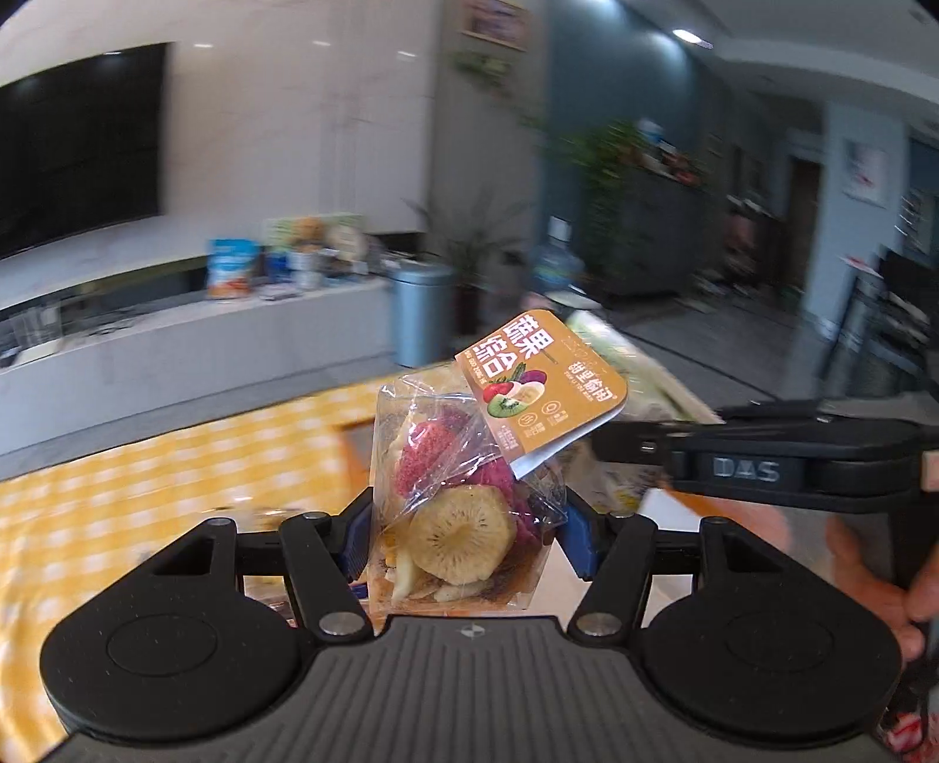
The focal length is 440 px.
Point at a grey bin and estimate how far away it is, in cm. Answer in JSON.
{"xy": [422, 316], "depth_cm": 168.9}
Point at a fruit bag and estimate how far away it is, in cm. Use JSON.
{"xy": [461, 533], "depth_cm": 10.7}
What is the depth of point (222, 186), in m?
1.37
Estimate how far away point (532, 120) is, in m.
2.08
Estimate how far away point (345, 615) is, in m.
0.06
